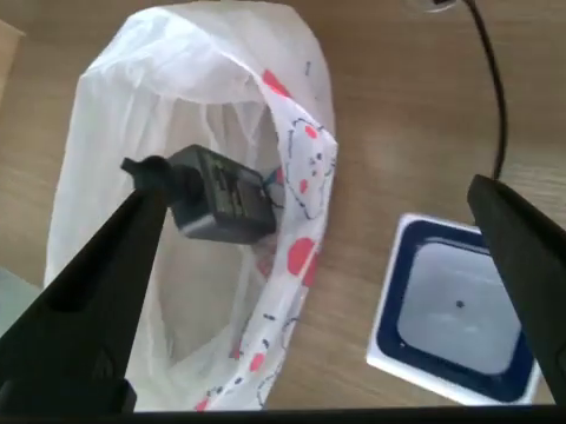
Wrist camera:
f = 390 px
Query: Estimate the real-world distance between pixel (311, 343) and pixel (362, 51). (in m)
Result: approx 0.260 m
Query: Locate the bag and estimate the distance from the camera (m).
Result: (145, 83), 0.346 m
